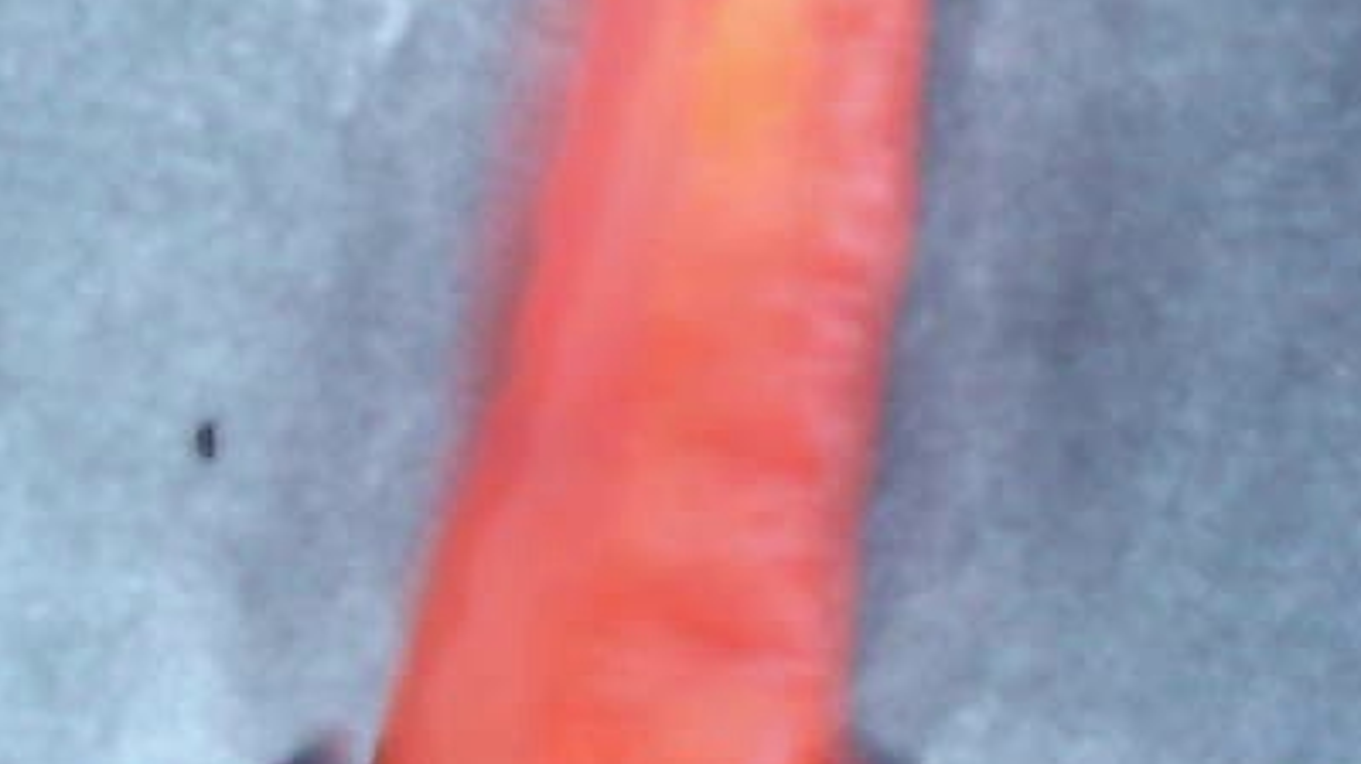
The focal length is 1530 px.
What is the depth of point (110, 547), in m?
0.15
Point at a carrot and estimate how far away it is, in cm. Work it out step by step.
Location: (670, 523)
Edge pixels: (465, 462), (862, 502)
Size in the image = sqrt((862 - 465)^2 + (502 - 462)^2) = 399 px
True size ≈ 3.2 cm
Depth = focal length * true size / size in the image = 1530 * 3.2 / 399 = 12.3 cm
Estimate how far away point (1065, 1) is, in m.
0.14
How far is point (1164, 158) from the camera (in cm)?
13.9
